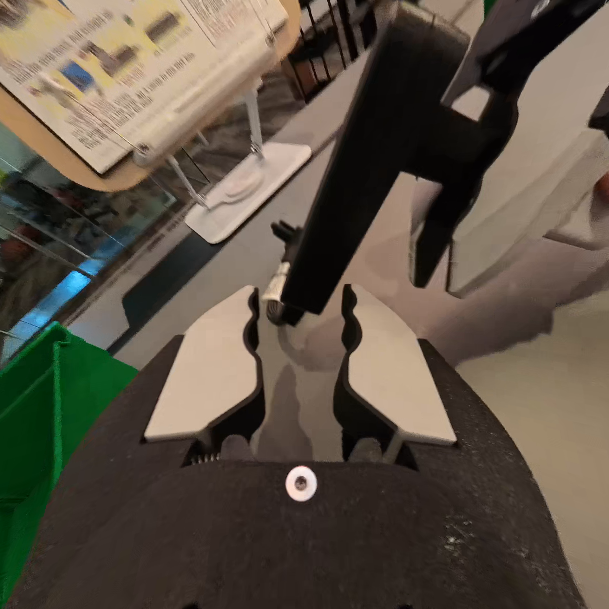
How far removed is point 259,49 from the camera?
0.288 meters

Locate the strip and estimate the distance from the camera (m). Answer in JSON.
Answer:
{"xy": [346, 165], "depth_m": 0.089}

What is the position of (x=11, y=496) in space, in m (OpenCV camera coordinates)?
(-0.302, 0.198, 0.263)

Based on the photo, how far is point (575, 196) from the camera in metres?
0.075

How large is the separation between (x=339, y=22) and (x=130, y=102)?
14.080ft

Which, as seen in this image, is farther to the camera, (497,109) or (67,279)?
(67,279)

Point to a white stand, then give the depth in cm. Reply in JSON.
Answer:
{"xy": [250, 191], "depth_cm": 41.8}

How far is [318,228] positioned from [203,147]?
4.073 metres

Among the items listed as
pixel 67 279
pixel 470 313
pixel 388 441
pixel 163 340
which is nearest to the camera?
pixel 388 441

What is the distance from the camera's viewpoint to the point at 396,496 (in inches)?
1.88

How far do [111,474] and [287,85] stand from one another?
4.108 meters

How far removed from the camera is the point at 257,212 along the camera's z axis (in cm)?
38.9

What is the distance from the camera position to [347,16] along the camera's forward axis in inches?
58.15

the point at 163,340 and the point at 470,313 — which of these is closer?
the point at 470,313

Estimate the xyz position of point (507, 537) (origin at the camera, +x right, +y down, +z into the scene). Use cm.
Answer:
(3.7, 4.2, 4.6)

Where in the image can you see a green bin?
[49,412]

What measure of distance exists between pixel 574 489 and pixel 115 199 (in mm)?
5003

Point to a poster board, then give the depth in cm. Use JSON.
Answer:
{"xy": [132, 66], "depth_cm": 26.0}

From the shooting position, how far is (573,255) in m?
0.174

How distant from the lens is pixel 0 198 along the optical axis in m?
2.727

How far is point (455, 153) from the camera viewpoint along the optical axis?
0.314ft
